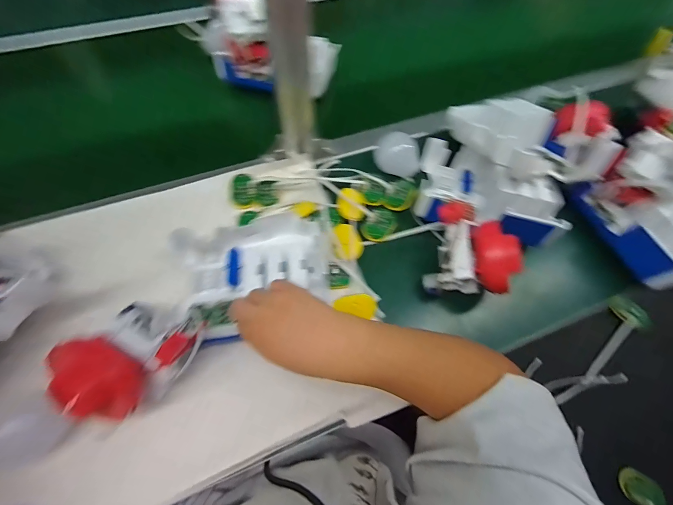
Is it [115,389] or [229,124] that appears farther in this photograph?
[229,124]

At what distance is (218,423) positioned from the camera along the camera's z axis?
1.158 ft

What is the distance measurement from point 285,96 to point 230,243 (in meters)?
0.19

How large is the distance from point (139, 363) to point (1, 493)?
16.4 cm

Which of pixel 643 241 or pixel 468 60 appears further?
pixel 468 60

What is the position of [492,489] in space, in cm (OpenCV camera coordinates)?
(10.0, 15.1, 18.8)

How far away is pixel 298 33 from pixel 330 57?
0.27m

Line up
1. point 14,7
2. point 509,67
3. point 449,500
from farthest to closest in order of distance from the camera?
point 509,67
point 14,7
point 449,500

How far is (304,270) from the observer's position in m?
0.33

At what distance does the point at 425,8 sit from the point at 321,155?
2.071 feet

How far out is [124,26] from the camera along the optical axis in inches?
23.64

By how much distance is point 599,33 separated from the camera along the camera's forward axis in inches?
47.54

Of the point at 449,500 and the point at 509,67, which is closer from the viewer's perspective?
the point at 449,500

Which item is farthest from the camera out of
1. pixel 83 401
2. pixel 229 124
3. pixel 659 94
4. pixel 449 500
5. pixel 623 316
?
pixel 229 124

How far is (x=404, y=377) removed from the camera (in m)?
0.28

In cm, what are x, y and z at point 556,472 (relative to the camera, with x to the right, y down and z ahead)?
(14.8, 14.8, 19.9)

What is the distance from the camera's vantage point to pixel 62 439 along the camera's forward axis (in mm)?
296

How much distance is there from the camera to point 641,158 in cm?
38.7

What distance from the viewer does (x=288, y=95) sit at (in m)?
0.35

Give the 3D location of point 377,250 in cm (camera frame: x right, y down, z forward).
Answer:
(6.0, -0.2, 43.0)

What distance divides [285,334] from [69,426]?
24.5 centimetres

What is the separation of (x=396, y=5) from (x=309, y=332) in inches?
34.86

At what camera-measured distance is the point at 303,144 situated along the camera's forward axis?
0.42 metres
